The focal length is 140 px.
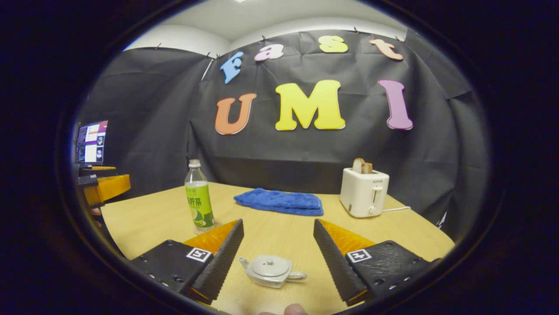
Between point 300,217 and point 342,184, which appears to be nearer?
point 300,217

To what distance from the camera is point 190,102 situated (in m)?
0.912

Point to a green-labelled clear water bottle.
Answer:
(198, 202)

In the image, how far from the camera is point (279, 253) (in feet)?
0.813

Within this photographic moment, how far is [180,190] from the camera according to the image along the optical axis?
0.614 metres

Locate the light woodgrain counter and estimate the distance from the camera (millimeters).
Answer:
(279, 232), 344 millimeters

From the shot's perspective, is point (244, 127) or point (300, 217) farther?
point (244, 127)

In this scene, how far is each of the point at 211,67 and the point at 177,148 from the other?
0.932 meters

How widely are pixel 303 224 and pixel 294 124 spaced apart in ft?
1.734

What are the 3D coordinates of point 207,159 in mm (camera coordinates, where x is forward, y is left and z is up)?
(889, 529, 17)

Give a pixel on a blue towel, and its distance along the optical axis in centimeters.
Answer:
(279, 201), 52.9 centimeters

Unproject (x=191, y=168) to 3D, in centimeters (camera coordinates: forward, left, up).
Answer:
(29.7, 22.8, -2.1)

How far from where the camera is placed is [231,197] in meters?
0.602

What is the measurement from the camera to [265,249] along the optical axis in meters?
0.259

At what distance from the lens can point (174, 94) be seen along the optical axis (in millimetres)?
716

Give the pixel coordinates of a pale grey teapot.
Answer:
(270,271)

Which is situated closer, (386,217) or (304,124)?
(386,217)

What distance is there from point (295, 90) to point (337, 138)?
37.5 centimetres

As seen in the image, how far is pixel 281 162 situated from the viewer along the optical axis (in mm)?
709

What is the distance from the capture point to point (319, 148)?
646 millimetres

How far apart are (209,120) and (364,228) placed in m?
1.105

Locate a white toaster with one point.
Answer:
(364, 192)
